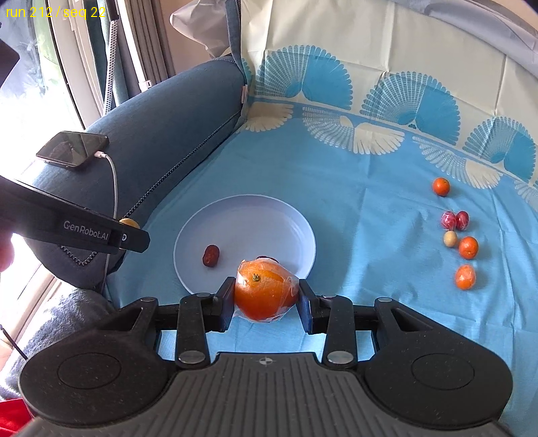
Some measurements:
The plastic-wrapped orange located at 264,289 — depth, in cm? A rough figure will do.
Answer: 12cm
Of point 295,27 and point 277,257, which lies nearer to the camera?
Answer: point 277,257
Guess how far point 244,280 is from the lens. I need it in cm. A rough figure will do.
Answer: 12cm
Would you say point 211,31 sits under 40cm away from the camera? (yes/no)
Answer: no
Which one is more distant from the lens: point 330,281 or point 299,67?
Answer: point 299,67
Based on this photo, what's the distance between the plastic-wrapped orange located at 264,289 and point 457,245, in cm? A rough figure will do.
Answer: 39cm
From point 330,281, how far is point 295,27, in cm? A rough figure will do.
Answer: 60cm
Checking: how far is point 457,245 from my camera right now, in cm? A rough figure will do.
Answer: 34cm
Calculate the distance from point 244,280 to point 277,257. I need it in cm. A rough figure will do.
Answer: 23cm
